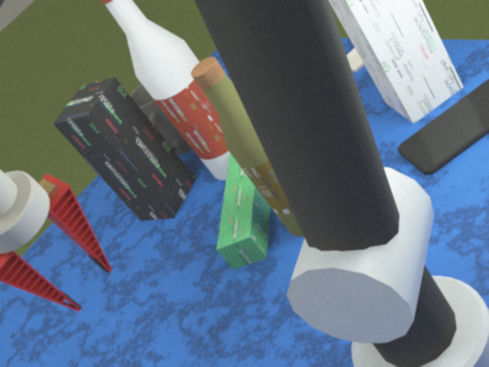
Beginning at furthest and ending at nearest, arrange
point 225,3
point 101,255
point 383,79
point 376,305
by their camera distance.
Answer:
point 383,79 > point 101,255 > point 376,305 > point 225,3

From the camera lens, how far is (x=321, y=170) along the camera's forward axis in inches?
18.82

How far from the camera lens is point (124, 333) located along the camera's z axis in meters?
0.911

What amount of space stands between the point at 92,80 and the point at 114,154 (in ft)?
8.926

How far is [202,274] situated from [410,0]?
15.61 inches

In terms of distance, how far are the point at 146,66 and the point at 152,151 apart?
0.131 metres

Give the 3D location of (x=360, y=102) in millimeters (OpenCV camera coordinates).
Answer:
(74, -52, 481)

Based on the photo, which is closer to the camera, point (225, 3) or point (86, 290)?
point (225, 3)

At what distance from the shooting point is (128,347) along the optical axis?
0.888 metres

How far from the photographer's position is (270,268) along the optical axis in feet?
2.793

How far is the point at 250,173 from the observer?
809 mm

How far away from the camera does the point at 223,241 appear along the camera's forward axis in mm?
868

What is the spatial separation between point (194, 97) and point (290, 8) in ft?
1.816

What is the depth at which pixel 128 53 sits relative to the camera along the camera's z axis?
359.1 cm

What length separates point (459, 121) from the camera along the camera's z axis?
84.4 centimetres

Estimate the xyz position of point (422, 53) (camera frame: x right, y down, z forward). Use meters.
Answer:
(0.203, -0.148, 0.858)

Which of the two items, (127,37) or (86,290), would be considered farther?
(86,290)

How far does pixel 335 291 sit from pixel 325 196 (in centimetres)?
8.5

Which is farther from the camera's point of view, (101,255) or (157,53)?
(157,53)

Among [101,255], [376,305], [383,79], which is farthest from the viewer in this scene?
[383,79]

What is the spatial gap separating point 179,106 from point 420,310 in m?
0.476

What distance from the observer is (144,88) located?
116.3 cm

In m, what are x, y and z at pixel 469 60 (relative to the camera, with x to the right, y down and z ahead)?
(0.277, -0.152, 0.929)
